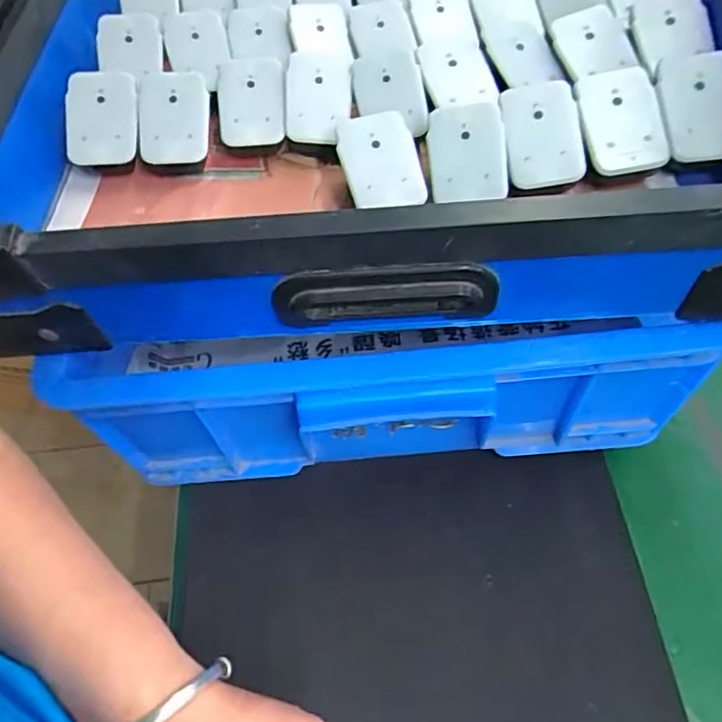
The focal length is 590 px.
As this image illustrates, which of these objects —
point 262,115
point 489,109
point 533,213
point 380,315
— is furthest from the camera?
point 262,115

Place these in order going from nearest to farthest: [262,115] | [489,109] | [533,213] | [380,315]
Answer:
[533,213] → [380,315] → [489,109] → [262,115]

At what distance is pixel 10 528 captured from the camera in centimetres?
24.2

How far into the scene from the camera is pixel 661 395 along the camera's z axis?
385 millimetres

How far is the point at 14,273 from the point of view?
265 mm

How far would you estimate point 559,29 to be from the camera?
15.91 inches

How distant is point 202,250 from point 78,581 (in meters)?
0.15

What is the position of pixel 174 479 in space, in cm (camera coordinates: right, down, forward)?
(-13.5, 8.6, 42.8)

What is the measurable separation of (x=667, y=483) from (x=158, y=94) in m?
0.45

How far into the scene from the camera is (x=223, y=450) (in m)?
0.41

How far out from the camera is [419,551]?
402mm

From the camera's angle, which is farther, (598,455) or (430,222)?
(598,455)

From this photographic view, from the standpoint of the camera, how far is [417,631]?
15.09 inches

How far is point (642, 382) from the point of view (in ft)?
1.24

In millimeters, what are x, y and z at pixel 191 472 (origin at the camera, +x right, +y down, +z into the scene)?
(-122, 80, 423)

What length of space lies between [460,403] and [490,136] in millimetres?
159

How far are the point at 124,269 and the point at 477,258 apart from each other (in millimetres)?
159

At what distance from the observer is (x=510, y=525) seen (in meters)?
0.41

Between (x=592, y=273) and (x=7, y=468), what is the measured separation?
279 mm

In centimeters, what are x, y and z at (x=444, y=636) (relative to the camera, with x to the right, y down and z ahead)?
(5.4, 17.7, 37.9)

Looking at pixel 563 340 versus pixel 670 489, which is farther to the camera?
pixel 670 489

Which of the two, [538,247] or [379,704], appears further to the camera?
[379,704]

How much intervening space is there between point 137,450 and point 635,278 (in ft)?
1.06
